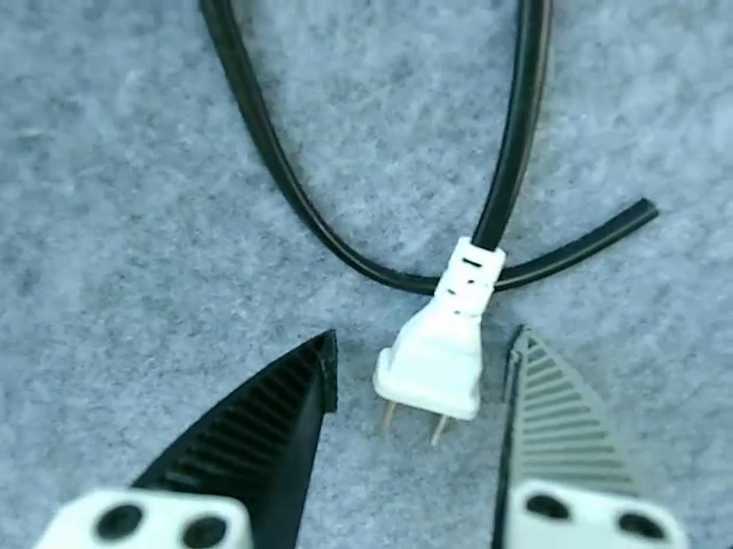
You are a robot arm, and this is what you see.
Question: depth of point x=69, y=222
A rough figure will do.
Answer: About 0.11 m.

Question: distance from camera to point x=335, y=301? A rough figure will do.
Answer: Maybe 0.12 m.

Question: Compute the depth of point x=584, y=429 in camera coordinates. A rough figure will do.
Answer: Approximately 0.09 m.

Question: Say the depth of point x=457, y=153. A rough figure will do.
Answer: Point x=457, y=153 sits about 0.10 m away.

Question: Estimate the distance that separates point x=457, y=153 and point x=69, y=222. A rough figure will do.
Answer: That's roughly 0.08 m.

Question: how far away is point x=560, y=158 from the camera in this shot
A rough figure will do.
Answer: Looks like 0.10 m.

